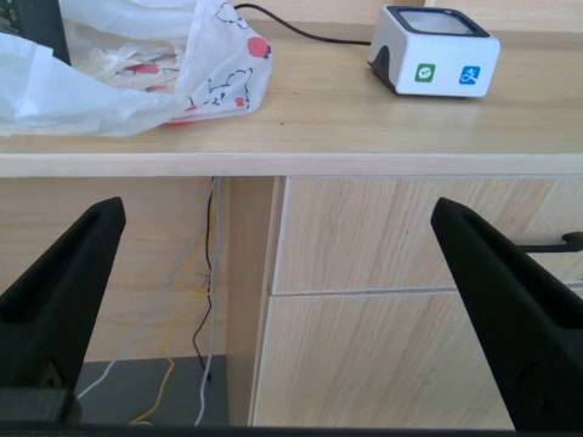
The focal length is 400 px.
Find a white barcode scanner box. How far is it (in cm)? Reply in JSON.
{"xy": [435, 52], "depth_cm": 37.5}
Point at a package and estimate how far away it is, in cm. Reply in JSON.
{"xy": [113, 98], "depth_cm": 22.8}
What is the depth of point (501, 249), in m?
0.108
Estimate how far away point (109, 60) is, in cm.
38.9
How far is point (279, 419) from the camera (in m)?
0.525
